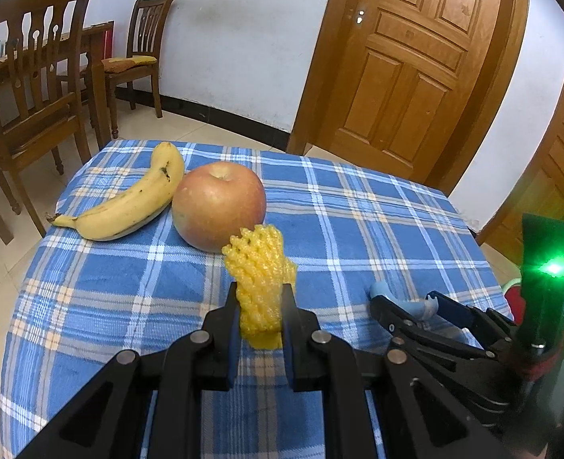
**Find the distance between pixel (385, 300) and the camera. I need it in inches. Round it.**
7 inches

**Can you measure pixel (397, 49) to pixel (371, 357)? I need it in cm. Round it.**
149 centimetres

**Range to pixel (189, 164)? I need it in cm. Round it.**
25 centimetres

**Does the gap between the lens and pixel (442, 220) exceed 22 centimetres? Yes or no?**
Yes

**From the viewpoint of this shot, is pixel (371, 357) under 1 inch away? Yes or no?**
No

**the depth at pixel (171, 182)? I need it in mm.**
190 millimetres

